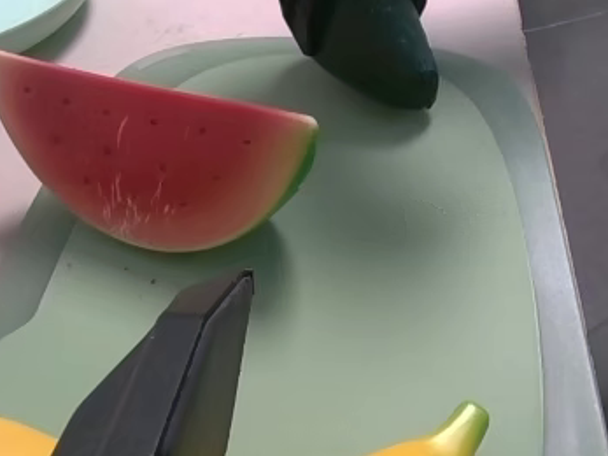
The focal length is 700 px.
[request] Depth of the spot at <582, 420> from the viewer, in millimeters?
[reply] I'd estimate 215 millimeters.
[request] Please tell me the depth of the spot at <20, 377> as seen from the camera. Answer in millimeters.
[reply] Around 244 millimeters.
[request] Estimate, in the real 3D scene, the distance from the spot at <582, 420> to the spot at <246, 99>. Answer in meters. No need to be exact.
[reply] About 0.22 meters apart.
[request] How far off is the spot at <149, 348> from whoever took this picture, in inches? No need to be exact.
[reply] That's 4 inches.
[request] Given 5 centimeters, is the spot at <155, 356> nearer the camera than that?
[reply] No.
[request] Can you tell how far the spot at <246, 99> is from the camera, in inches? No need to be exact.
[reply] That's 14 inches.
